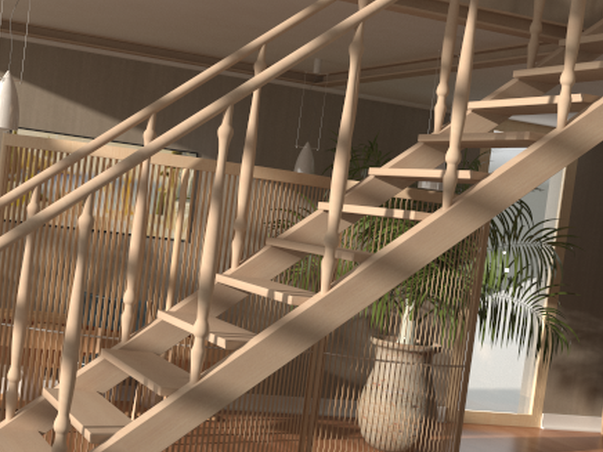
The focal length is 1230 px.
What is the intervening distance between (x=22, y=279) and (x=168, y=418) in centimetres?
106

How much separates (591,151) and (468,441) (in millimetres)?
2681

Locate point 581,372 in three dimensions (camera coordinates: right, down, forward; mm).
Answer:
(2287, 1199, 10000)

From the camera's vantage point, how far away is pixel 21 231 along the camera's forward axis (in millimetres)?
3737

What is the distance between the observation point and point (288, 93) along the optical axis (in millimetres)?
8894

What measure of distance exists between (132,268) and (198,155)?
12.8ft

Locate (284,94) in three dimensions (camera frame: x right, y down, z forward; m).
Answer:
(-0.13, -0.94, 8.88)

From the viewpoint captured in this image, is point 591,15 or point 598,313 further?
point 598,313

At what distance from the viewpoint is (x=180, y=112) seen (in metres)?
8.59

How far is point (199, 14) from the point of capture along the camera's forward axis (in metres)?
6.76

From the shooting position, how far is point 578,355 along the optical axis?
9.98 metres

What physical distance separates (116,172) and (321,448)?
4303 mm

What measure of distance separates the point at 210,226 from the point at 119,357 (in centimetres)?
88

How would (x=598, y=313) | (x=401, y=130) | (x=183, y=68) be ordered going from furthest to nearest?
1. (x=598, y=313)
2. (x=401, y=130)
3. (x=183, y=68)

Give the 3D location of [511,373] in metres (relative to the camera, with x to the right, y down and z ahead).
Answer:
(1.67, 1.18, 9.76)

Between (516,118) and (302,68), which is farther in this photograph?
(516,118)

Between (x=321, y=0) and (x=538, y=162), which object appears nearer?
(x=538, y=162)

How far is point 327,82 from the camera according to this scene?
341 inches

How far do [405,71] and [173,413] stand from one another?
160 inches

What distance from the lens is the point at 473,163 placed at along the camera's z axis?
7.60 metres

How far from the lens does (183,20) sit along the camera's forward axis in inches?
277

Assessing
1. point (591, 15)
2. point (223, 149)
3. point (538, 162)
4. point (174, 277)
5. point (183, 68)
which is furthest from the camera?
point (183, 68)

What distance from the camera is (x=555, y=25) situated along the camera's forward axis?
567 cm
